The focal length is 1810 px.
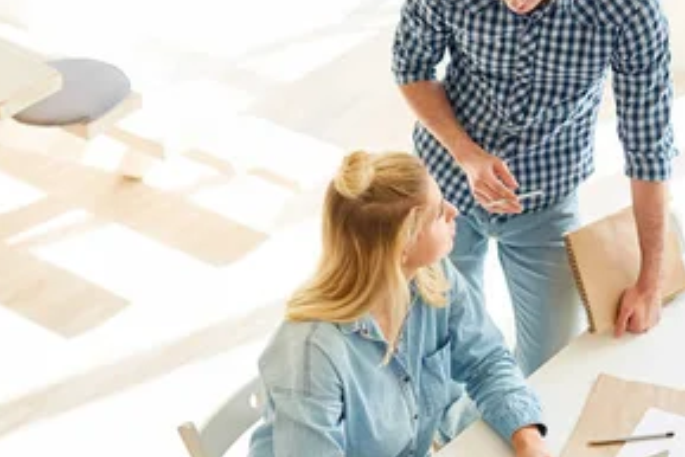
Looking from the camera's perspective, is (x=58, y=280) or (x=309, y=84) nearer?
(x=58, y=280)

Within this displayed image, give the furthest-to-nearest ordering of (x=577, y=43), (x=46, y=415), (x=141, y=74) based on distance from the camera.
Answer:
(x=141, y=74), (x=46, y=415), (x=577, y=43)

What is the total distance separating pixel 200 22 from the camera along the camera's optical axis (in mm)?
6522

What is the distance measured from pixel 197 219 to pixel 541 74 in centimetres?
216

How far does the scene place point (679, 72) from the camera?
6.04m

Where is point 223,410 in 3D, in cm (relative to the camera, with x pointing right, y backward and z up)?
(-22, -332, -34)

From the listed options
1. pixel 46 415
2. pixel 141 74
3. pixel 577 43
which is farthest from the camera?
pixel 141 74

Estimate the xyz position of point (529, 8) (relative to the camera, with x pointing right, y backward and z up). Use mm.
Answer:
(337, -3290, 396)

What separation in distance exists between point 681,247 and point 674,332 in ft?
0.74

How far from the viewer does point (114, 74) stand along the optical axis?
500 centimetres

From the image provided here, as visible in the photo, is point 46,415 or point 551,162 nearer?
point 551,162

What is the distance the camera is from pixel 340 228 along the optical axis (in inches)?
118

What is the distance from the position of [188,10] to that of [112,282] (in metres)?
1.72

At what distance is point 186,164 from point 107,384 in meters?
1.03

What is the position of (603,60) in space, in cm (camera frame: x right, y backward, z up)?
(48, -340, 31)

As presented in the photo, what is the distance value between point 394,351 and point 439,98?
668 millimetres

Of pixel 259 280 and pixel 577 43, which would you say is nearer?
pixel 577 43

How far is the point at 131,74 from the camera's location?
5542mm

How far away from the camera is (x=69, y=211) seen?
17.9 ft

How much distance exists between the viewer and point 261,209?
5447 millimetres

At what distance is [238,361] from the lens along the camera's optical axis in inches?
190

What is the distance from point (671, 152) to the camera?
11.4 feet

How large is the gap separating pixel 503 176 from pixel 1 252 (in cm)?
225
